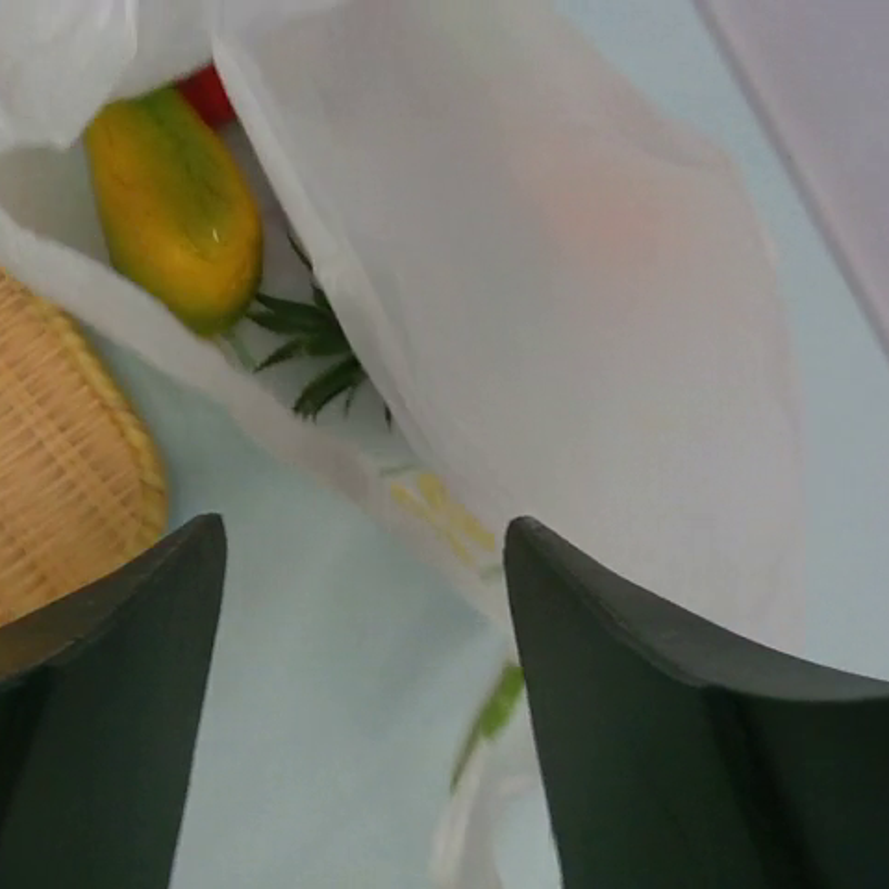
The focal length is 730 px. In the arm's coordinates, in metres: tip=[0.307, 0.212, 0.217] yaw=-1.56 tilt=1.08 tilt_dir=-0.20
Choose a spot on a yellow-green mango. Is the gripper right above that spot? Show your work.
Yellow-green mango: at (173, 204)
Going straight down, the gripper lands at: (215, 547)
Gap right in the image ≈ -0.029 m
Gap up in the image ≈ 0.133 m
Image right, in the arm's axes = (cos(yaw), sin(yaw)) = (cos(-1.56), sin(-1.56)) = (0.011, -1.000)
Image up, in the arm's axes = (-sin(yaw), cos(yaw)) = (1.000, 0.011)
Move = gap right × image right + gap up × image up = -0.029 × (0.011, -1.000) + 0.133 × (1.000, 0.011) = (0.133, 0.030) m
New position = tip + move = (0.307, 0.212) + (0.133, 0.030) = (0.440, 0.242) m
Distance to move = √(0.133² + 0.030²) = 0.136 m
Lined up (within 0.02 m)? 0.136 ≥ 0.02, so no
